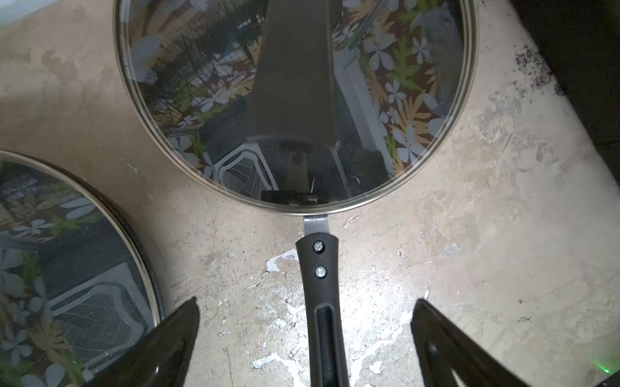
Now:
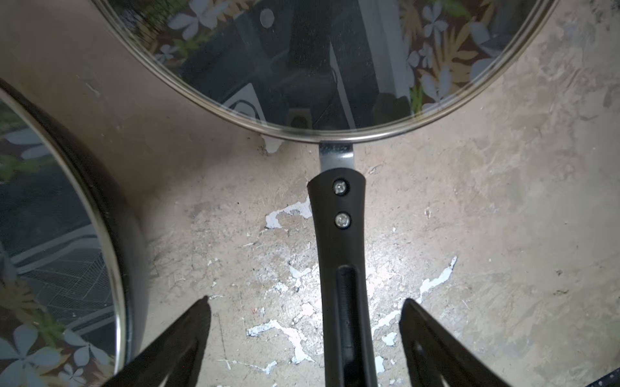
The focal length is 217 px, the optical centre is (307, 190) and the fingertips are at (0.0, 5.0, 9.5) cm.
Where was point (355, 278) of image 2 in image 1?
[332, 317]
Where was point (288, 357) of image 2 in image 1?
out of view
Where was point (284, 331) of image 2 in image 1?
[284, 362]
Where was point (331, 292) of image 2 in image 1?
[314, 328]
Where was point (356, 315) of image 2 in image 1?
[333, 345]
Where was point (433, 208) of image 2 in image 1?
[405, 249]
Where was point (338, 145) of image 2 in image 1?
[317, 215]
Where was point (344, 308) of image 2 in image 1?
[324, 340]
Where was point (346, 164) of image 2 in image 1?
[323, 227]
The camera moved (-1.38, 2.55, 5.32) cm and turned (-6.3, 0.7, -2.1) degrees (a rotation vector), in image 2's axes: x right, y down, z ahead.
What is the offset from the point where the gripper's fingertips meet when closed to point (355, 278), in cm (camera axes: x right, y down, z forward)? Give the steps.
Match in image 1: (332, 317)
Lens distortion: small
Corrected for the turn = (332, 317) rotated by (6.3, -0.7, 2.1) degrees = (324, 287)
Parallax in x = 324 - 355 = -31 px
Pixels from centre = 324 - 307 = 17 px
Depth = (focal length * move right - pixels from centre * move ahead) / parallax = (217 * (-1.38) - 17 * 5.32) / (-31) = (-299.46 - 90.44) / (-31) = -389.9 / (-31) = 12.6 cm
Right of the camera ≈ 2.8 cm
Down from the camera ≈ 4.8 cm
From the fingertips = (right, down, depth) - fingertips = (2.8, 4.8, 12.6) - (0.0, 5.0, 9.5) = (2.8, -0.2, 3.1) cm
Would the fingertips close on that exact spot? no
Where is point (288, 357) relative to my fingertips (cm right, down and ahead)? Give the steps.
Match in image 1: out of view, so can't triangulate
Depth ≈ 22.3 cm
Right of the camera ≈ -2.0 cm
Down from the camera ≈ 16.2 cm
From the fingertips = (right, down, depth) - fingertips = (-2.0, 16.2, 22.3) - (0.0, 5.0, 9.5) = (-2.0, 11.2, 12.8) cm
Would the fingertips close on that exact spot? no
